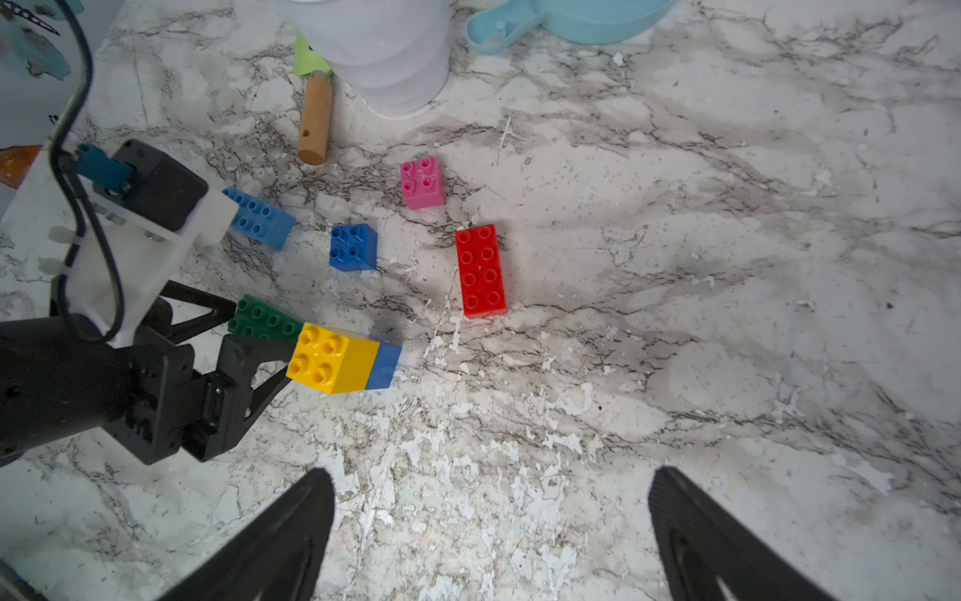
Q: What distance is the dark blue brick from the robot's fingertips? [centimetres] Digits only.
A: 17.1
